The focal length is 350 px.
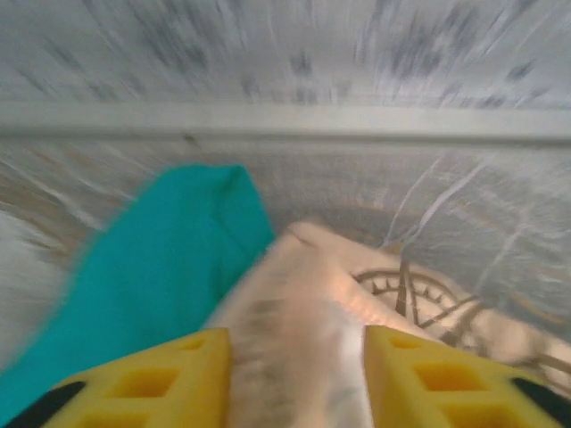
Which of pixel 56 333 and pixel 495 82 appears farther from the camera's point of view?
pixel 495 82

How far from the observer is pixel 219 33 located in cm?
15.3

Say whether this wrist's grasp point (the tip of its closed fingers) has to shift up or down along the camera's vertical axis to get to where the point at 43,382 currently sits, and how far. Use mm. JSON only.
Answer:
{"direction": "down", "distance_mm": 22}

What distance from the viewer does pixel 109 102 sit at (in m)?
0.186

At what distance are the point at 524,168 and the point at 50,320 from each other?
233mm

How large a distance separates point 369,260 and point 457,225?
7.6 cm

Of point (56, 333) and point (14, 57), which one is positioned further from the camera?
point (14, 57)

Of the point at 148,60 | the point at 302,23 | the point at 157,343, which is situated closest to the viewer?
the point at 157,343

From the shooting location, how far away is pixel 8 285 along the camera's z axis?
0.159 meters

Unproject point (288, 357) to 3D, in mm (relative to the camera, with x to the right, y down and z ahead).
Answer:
(0, 43, 106)

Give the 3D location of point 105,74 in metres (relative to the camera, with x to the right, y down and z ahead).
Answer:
(-0.096, -0.073, 0.180)

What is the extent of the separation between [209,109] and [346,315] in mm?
133

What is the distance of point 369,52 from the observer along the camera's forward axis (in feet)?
0.543

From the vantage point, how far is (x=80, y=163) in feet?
0.578

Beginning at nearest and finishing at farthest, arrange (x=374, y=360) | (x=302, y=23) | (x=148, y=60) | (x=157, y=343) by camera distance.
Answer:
1. (x=374, y=360)
2. (x=157, y=343)
3. (x=302, y=23)
4. (x=148, y=60)

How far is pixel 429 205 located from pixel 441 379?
12.3 cm

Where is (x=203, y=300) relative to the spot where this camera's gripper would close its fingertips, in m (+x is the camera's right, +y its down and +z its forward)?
(-0.032, -0.004, 0.033)

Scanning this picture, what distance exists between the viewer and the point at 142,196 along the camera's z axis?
0.143m

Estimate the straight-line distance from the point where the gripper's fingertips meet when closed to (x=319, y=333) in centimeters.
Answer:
1.9

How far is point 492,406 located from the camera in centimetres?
5.7

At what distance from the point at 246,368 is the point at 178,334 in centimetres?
3.1

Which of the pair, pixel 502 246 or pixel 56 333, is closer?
pixel 56 333

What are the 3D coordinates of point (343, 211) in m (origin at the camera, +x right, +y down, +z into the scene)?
(0.027, -0.001, 0.178)

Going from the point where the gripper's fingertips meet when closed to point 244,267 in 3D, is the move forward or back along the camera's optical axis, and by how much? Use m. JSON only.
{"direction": "forward", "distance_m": 0.041}

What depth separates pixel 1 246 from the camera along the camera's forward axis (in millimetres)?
162

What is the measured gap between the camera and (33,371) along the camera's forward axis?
0.119 meters

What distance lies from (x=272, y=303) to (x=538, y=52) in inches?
6.79
